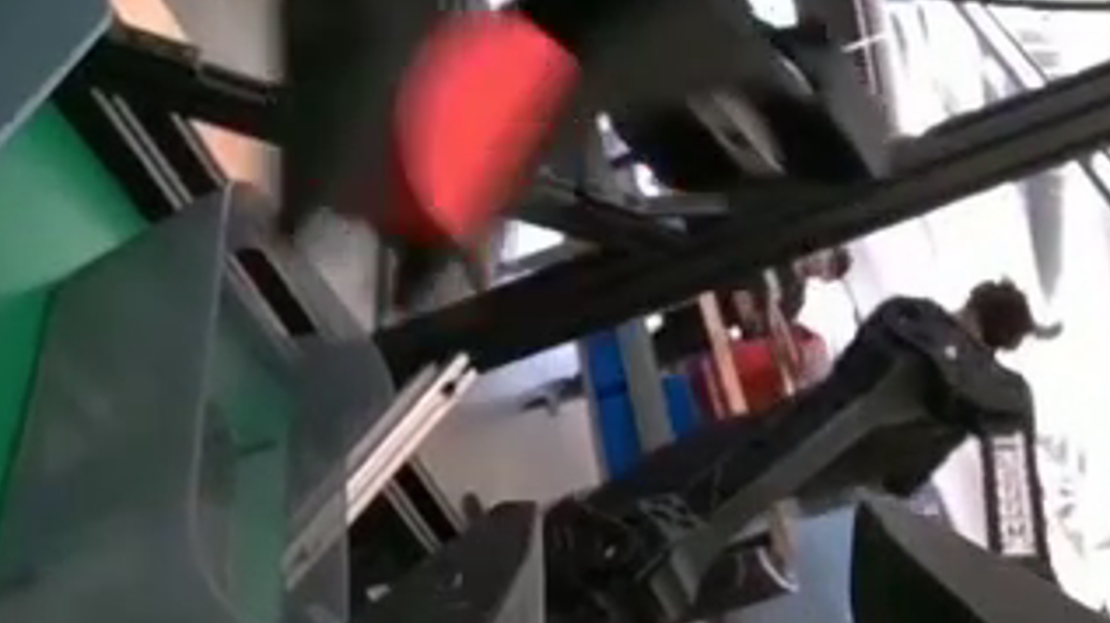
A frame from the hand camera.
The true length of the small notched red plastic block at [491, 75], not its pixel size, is 4 centimetres.
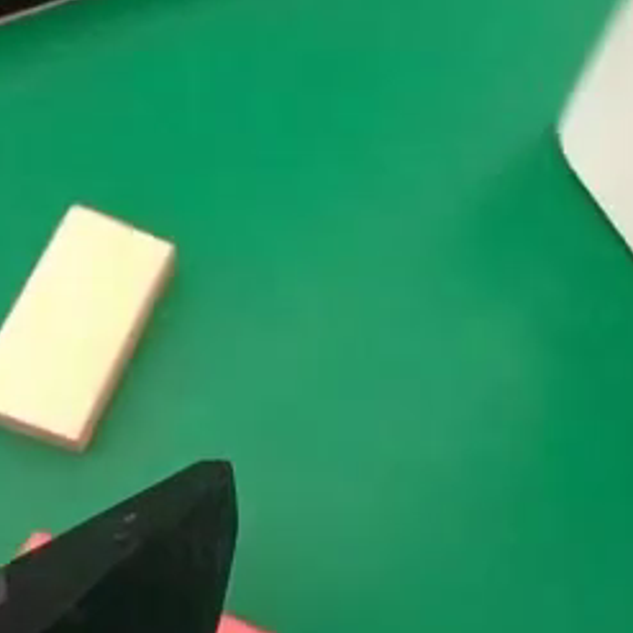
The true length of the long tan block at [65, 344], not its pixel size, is 6 centimetres.
